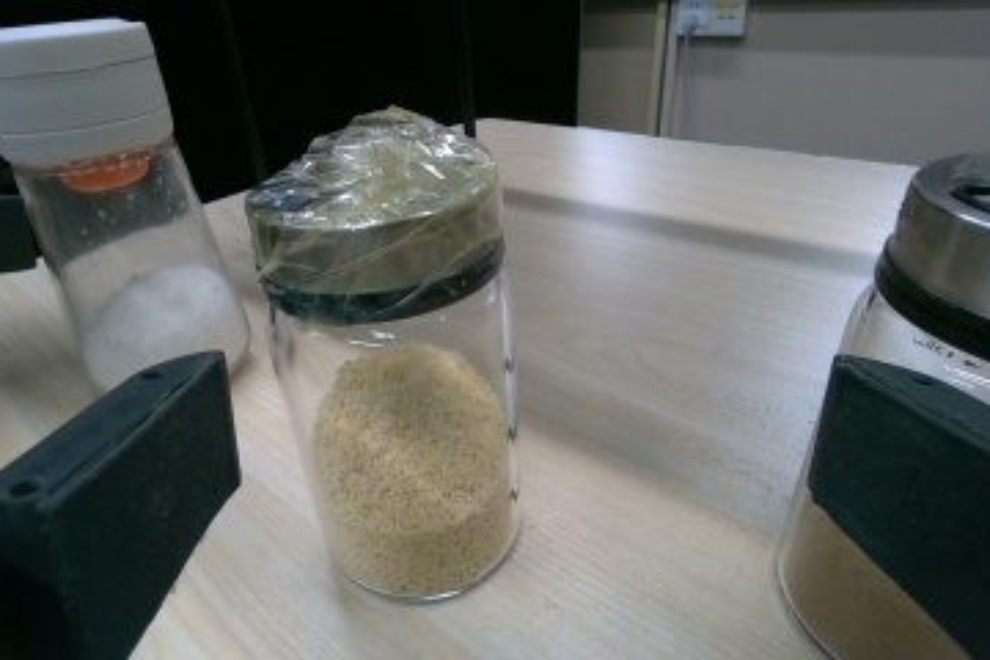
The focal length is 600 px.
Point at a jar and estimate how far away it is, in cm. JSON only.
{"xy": [372, 215], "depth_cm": 11.0}
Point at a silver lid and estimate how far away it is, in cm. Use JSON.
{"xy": [969, 240], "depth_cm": 9.4}
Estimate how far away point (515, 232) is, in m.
0.38
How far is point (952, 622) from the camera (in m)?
0.07
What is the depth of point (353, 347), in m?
0.12
